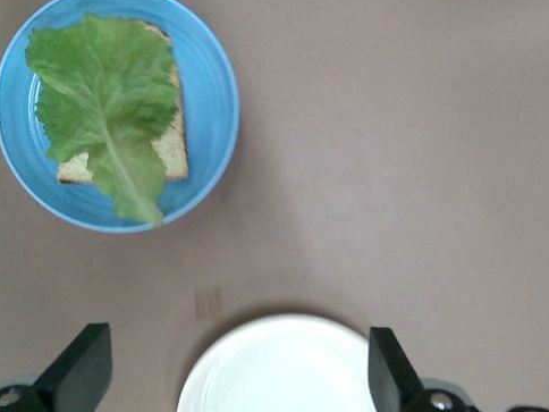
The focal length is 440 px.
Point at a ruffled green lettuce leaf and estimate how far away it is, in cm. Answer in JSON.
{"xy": [108, 97], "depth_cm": 34.1}
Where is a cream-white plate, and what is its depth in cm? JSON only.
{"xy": [281, 392], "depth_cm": 38.6}
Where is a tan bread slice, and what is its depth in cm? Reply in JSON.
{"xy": [176, 148], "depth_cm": 36.1}
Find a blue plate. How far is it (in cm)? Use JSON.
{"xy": [211, 97], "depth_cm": 36.3}
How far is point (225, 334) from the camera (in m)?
0.388
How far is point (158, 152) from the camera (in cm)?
35.9
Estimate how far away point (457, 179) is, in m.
0.382
